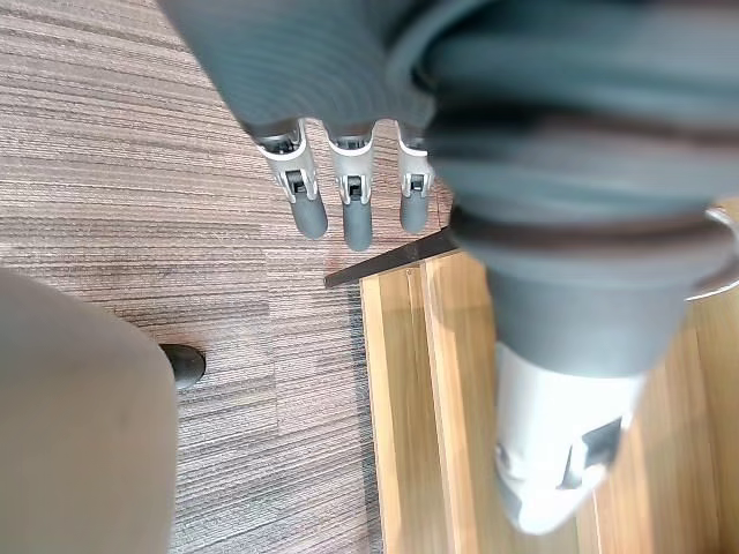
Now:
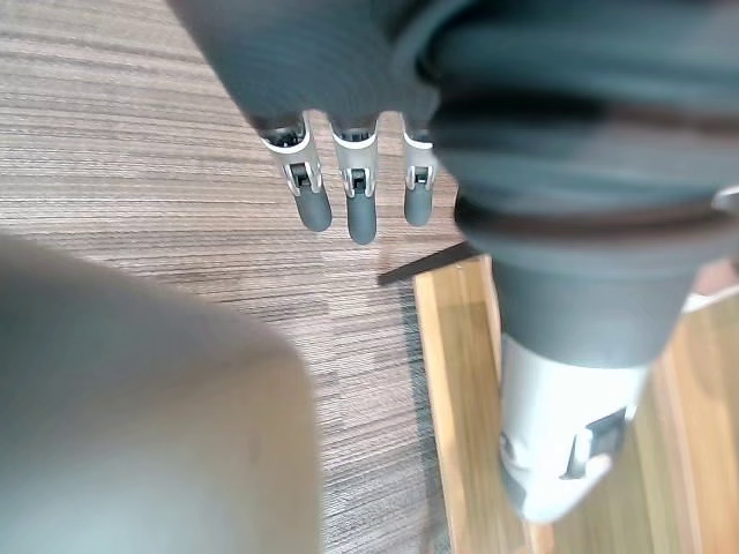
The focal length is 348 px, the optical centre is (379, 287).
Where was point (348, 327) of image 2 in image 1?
[289, 329]
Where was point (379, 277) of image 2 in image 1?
[326, 278]
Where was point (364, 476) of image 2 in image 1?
[298, 484]
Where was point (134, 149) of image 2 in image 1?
[56, 128]
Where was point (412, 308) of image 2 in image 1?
[359, 311]
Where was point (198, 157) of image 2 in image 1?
[128, 141]
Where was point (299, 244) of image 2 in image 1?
[240, 239]
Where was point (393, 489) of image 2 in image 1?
[329, 497]
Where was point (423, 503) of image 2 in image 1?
[360, 510]
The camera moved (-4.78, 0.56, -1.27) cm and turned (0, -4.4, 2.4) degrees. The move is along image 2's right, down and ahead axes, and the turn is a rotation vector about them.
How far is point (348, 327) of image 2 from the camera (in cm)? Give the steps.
Match in image 1: (289, 329)
Lens distortion: small
Corrected for the turn = (289, 329) rotated by (0, 4.4, -2.4) degrees = (319, 331)
Shift in x = 319 - 348 = -29 px
Pixels from centre = 319 - 379 = -60 px
Depth = (focal length * move right - pixels from centre * move ahead) / shift = (348 * (-4.78) - (-60) * (-1.27)) / (-29) = (-1663.44 - 76.2) / (-29) = -1739.64 / (-29) = 60.0 cm
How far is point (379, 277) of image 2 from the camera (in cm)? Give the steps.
Match in image 1: (326, 278)
Lens distortion: small
Corrected for the turn = (326, 278) rotated by (0, 4.4, -2.4) degrees = (353, 280)
Shift in x = 353 - 379 = -26 px
Pixels from centre = 353 - 379 = -26 px
Depth = (focal length * move right - pixels from centre * move ahead) / shift = (348 * (-4.78) - (-26) * (-1.27)) / (-26) = (-1663.44 - 33.02) / (-26) = -1696.46 / (-26) = 65.2 cm
